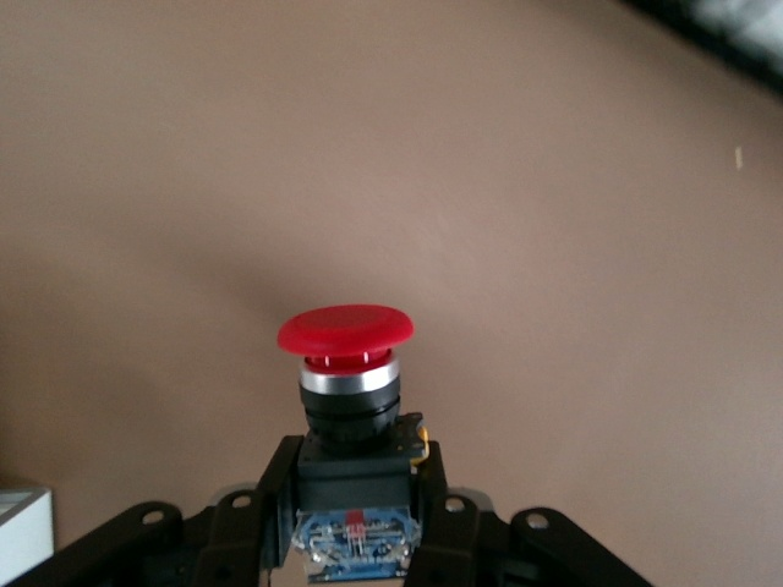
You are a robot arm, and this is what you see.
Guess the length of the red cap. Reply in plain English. Best guess, 1.5 in.
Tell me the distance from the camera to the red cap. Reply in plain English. The camera is 5.4 in from the red cap.
